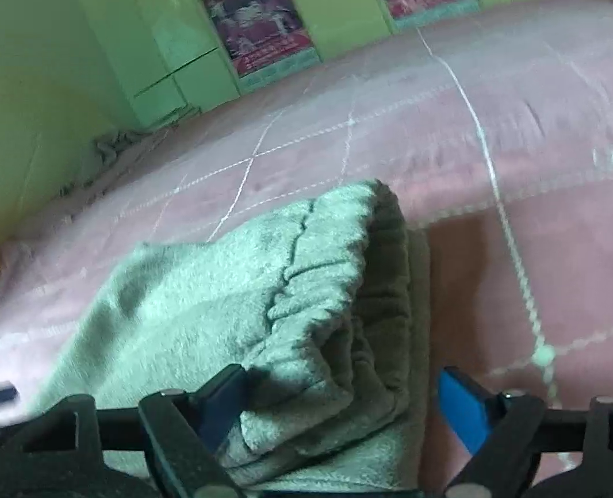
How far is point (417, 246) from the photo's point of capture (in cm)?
25.4

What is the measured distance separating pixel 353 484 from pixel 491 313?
0.11 metres

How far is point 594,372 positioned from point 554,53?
0.51m

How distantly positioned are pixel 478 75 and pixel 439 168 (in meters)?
0.26

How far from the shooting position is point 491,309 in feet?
0.64

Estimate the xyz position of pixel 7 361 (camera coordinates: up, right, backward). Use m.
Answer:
(-0.142, -0.409, -0.454)

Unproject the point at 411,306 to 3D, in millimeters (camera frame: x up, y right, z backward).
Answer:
(-30, 54, -214)

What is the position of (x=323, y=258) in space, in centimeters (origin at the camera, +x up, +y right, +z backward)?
(-0.4, 0.7, -18.4)

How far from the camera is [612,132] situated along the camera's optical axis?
266mm

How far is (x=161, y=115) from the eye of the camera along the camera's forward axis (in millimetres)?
2266

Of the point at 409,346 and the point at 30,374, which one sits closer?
the point at 409,346

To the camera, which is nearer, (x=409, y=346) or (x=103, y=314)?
(x=409, y=346)

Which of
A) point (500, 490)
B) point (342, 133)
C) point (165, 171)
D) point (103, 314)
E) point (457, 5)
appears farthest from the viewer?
point (457, 5)

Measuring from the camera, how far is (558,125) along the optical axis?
311mm

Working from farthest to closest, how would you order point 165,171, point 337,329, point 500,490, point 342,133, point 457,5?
1. point 457,5
2. point 165,171
3. point 342,133
4. point 337,329
5. point 500,490

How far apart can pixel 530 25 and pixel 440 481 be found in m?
0.81

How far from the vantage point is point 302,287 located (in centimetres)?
17.7

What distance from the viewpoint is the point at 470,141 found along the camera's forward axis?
360mm

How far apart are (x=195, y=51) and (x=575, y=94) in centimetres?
209.2

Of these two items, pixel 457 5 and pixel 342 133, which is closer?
pixel 342 133

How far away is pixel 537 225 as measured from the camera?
0.23 metres

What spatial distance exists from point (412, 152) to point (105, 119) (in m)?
2.03

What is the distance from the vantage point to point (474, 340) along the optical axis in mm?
186
